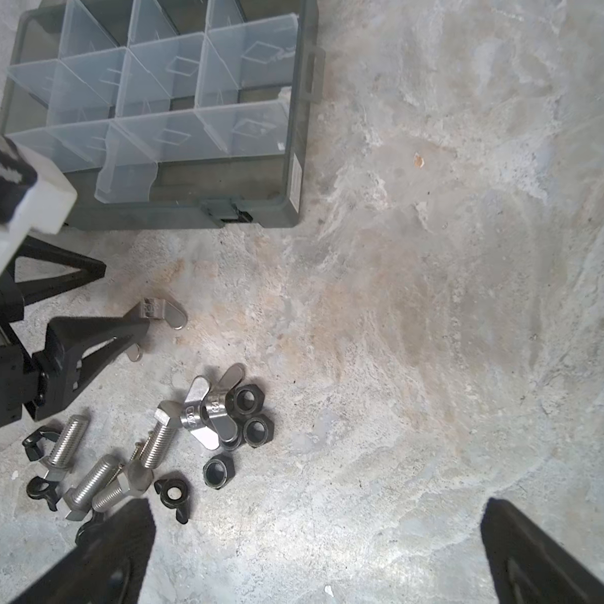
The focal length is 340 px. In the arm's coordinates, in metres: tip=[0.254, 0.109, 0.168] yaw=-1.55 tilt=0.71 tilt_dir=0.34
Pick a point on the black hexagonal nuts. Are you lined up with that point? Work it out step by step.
Black hexagonal nuts: pixel (250, 401)
Spot straight below the gripper: (370, 444)
Offset right in the picture ≈ -0.094 m
Offset up in the picture ≈ 0.029 m
Picture right, in the arm's axes = (cos(yaw), sin(yaw)) = (cos(-1.55), sin(-1.55)) = (0.021, -1.000)
Picture up, in the arm's axes = (-sin(yaw), cos(yaw)) = (1.000, 0.021)
Move = offset right * picture right + offset up * picture up = -0.094 * (0.021, -1.000) + 0.029 * (1.000, 0.021) = (0.027, 0.095) m
Target = tip + move = (0.254, 0.109) + (0.027, 0.095) = (0.281, 0.204) m
Distance to move = sqrt(0.027^2 + 0.095^2) = 0.099 m
Lined up (within 0.02 m)? 0.099 >= 0.02, so no
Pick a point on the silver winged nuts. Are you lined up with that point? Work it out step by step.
Silver winged nuts: pixel (210, 413)
Spot straight below the gripper: (370, 444)
Offset right in the picture ≈ -0.121 m
Offset up in the picture ≈ 0.021 m
Picture right, in the arm's axes = (cos(yaw), sin(yaw)) = (cos(-1.55), sin(-1.55)) = (0.021, -1.000)
Picture up, in the arm's axes = (-sin(yaw), cos(yaw)) = (1.000, 0.021)
Move = offset right * picture right + offset up * picture up = -0.121 * (0.021, -1.000) + 0.021 * (1.000, 0.021) = (0.018, 0.121) m
Target = tip + move = (0.254, 0.109) + (0.018, 0.121) = (0.272, 0.230) m
Distance to move = sqrt(0.018^2 + 0.121^2) = 0.122 m
Lined up (within 0.02 m)? 0.122 >= 0.02, so no
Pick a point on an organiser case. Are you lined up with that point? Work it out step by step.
Organiser case: pixel (268, 210)
Spot straight below the gripper: (370, 444)
Offset right in the picture ≈ -0.063 m
Offset up in the picture ≈ 0.155 m
Picture right, in the arm's axes = (cos(yaw), sin(yaw)) = (cos(-1.55), sin(-1.55)) = (0.021, -1.000)
Picture up, in the arm's axes = (-sin(yaw), cos(yaw)) = (1.000, 0.021)
Move = offset right * picture right + offset up * picture up = -0.063 * (0.021, -1.000) + 0.155 * (1.000, 0.021) = (0.154, 0.066) m
Target = tip + move = (0.254, 0.109) + (0.154, 0.066) = (0.408, 0.175) m
Distance to move = sqrt(0.154^2 + 0.066^2) = 0.168 m
Lined up (within 0.02 m)? 0.168 >= 0.02, so no
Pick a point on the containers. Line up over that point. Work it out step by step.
Containers: pixel (252, 51)
Spot straight below the gripper: (370, 444)
Offset right in the picture ≈ -0.078 m
Offset up in the picture ≈ 0.287 m
Picture right, in the arm's axes = (cos(yaw), sin(yaw)) = (cos(-1.55), sin(-1.55)) = (0.021, -1.000)
Picture up, in the arm's axes = (-sin(yaw), cos(yaw)) = (1.000, 0.021)
Move = offset right * picture right + offset up * picture up = -0.078 * (0.021, -1.000) + 0.287 * (1.000, 0.021) = (0.285, 0.084) m
Target = tip + move = (0.254, 0.109) + (0.285, 0.084) = (0.539, 0.193) m
Distance to move = sqrt(0.285^2 + 0.084^2) = 0.297 m
Already lined up (within 0.02 m)? 0.297 >= 0.02, so no
